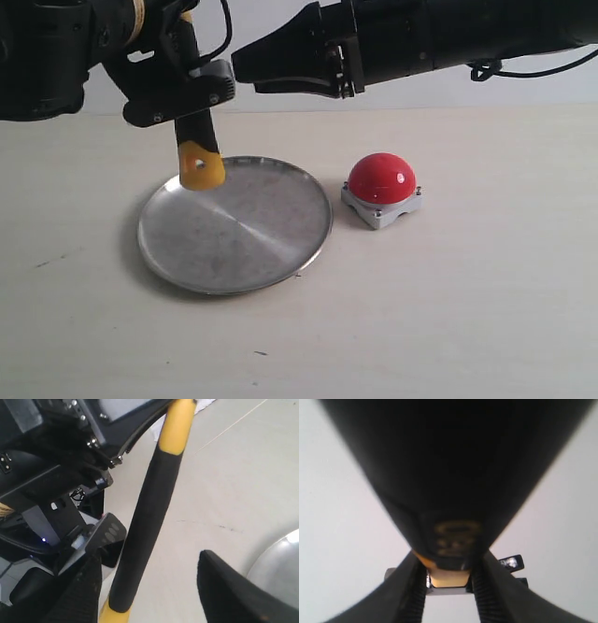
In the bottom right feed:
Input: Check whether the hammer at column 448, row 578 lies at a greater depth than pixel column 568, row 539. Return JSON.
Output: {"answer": false}
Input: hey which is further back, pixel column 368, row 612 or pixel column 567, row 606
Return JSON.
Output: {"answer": "pixel column 567, row 606"}
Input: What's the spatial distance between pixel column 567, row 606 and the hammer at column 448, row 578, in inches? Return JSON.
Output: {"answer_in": 17.0}
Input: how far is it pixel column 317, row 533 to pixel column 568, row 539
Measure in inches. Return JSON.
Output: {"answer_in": 18.0}
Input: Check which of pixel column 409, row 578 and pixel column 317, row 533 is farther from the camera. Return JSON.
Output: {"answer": "pixel column 317, row 533"}
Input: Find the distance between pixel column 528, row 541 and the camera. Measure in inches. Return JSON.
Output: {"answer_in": 16.4}
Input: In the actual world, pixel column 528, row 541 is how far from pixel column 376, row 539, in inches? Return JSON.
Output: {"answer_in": 10.8}
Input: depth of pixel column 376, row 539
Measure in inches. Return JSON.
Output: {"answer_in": 16.6}
